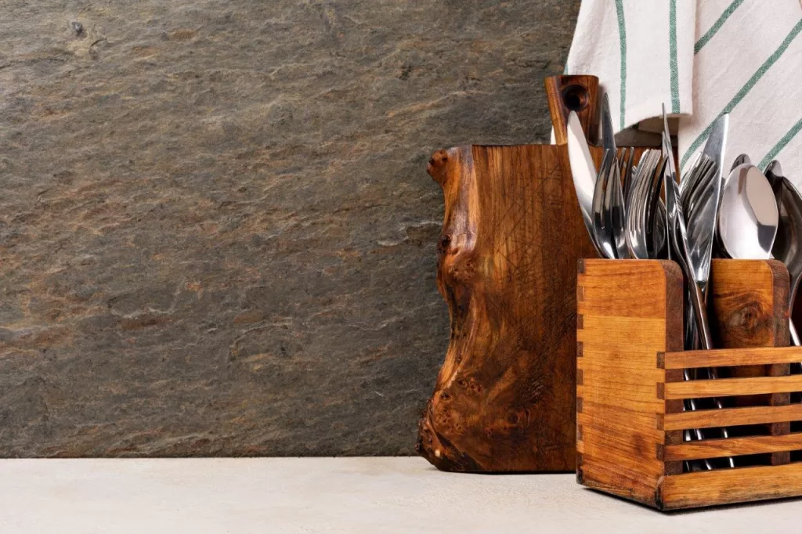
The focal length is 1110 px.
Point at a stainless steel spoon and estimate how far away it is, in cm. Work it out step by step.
Location: (747, 214)
Endpoints: (746, 164), (748, 259)
Size in the image = sqrt((748 - 746)**2 + (259 - 164)**2) = 95 px
Physical size ~ 6.8 cm
Depth = focal length * physical size / size in the image = 1110 * 6.8 / 95 = 79.5 cm
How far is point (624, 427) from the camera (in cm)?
74.5
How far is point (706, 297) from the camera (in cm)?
76.5
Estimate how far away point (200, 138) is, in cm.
91.9
